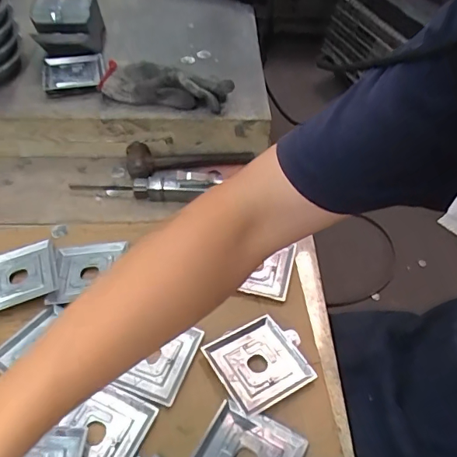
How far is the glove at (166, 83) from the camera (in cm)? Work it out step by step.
Edges: (102, 79), (230, 93)
True size: about 18.6 cm
Apparent size = sqrt((230 - 102)^2 + (93 - 79)^2) = 129 px
Focal length: about 460 px
Depth = focal length * true size / apparent size = 460 * 18.6 / 129 = 66.3 cm
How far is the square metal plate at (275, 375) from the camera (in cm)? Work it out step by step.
Edges: (238, 328), (283, 399)
True size: about 9.0 cm
Apparent size = sqrt((283 - 238)^2 + (399 - 328)^2) = 84 px
Depth = focal length * true size / apparent size = 460 * 9.0 / 84 = 49.3 cm
